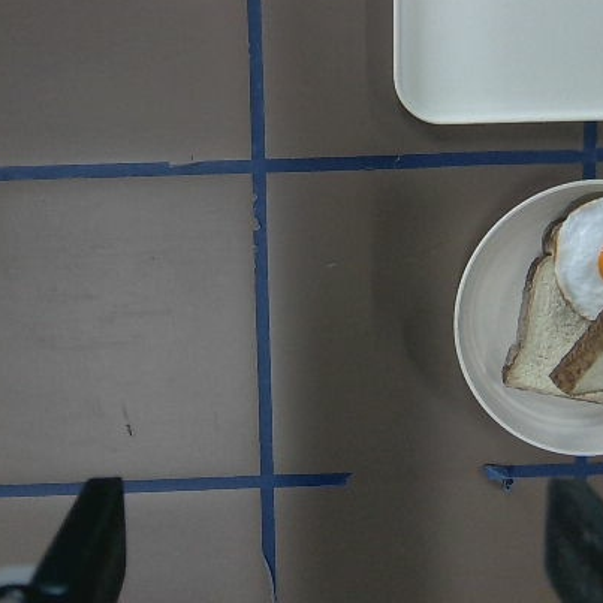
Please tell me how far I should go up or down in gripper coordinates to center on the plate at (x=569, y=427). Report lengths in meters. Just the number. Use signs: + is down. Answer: +0.115
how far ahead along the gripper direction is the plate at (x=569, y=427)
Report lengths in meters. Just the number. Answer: 0.346
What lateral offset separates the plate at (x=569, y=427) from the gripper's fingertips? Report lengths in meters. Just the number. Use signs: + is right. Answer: +0.206
